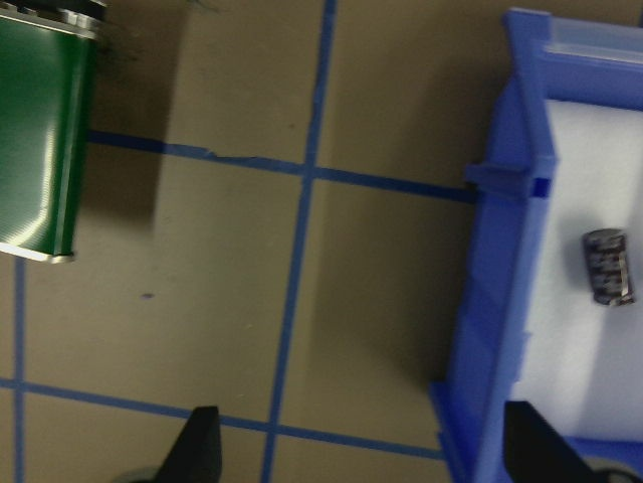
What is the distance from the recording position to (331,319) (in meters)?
0.41

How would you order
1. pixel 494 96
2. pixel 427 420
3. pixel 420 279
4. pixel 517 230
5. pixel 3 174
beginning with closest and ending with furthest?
pixel 517 230
pixel 3 174
pixel 494 96
pixel 420 279
pixel 427 420

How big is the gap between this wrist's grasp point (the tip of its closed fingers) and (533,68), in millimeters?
225

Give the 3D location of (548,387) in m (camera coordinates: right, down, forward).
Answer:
(0.192, 0.130, 0.403)

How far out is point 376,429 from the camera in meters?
0.43

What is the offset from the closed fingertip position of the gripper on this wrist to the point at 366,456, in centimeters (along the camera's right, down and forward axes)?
(2.5, 14.4, 27.5)

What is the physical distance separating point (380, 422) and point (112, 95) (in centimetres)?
36.5

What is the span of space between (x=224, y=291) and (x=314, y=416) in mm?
143

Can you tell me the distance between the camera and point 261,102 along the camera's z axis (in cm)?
37.3

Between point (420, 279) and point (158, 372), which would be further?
point (158, 372)

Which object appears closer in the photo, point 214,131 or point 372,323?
point 214,131

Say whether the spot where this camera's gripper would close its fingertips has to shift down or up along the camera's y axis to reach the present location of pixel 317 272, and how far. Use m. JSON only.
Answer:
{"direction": "up", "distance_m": 0.031}

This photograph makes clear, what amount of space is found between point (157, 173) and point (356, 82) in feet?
0.59

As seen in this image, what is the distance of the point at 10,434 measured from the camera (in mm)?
445

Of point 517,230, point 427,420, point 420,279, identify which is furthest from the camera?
point 427,420

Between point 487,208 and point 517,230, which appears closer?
point 517,230

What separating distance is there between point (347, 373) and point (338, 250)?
115 mm

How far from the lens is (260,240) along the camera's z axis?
396 millimetres

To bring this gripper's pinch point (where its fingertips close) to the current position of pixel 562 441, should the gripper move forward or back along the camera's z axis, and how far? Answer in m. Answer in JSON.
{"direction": "back", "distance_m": 0.042}

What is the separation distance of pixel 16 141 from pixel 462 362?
367mm

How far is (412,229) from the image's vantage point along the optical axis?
15.31 inches

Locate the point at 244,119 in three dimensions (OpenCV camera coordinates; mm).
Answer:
(-67, -96, 376)

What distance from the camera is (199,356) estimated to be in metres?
0.42

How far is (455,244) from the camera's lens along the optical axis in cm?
38.9

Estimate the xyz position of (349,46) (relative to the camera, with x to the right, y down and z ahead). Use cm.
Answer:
(1.7, -14.9, 36.1)

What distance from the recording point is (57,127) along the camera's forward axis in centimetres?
31.4

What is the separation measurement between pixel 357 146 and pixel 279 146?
63mm
